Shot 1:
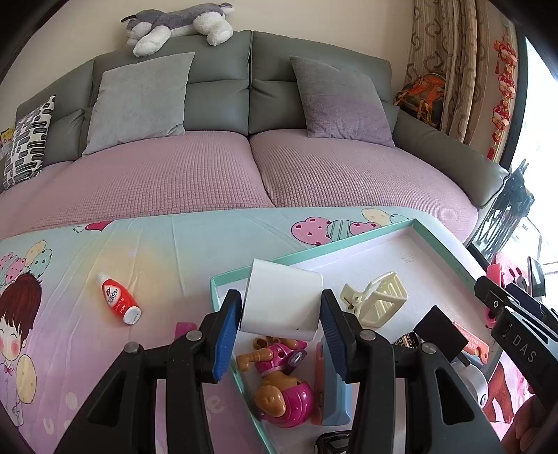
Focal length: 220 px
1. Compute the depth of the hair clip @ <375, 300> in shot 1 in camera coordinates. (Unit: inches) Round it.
Around 6 inches.
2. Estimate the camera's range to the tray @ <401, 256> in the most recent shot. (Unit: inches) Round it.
Estimated at 10 inches.
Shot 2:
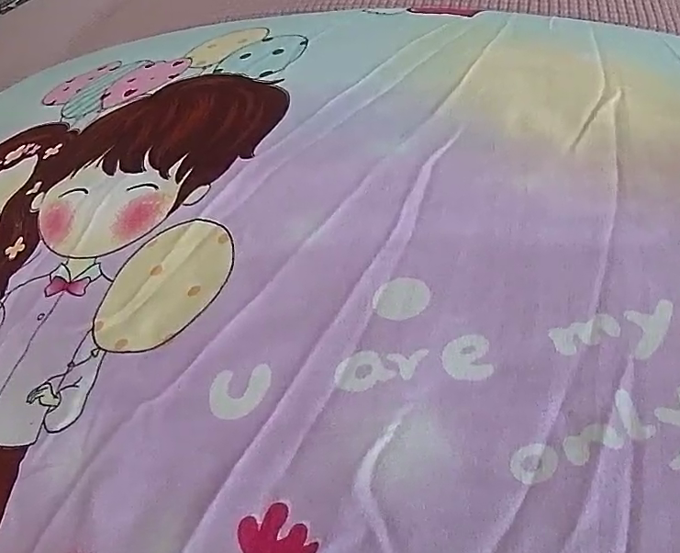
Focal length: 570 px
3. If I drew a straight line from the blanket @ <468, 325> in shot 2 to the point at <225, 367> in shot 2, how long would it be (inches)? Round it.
Somewhere around 3 inches.
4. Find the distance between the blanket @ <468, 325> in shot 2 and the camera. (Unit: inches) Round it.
Approximately 7 inches.
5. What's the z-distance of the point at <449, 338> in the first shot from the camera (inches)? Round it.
Depth: 5 inches.
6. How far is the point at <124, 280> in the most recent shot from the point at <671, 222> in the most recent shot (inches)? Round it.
They're about 9 inches apart.
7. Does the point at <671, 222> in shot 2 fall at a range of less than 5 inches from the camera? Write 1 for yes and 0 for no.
0
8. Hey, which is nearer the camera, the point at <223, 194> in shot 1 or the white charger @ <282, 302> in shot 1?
I'd say the white charger @ <282, 302> in shot 1.
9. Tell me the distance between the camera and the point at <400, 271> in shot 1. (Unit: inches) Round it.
Close to 9 inches.
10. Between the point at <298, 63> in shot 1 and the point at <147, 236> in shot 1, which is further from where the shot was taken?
The farther one is the point at <298, 63> in shot 1.
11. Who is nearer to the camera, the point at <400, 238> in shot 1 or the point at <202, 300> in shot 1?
Going with the point at <202, 300> in shot 1.
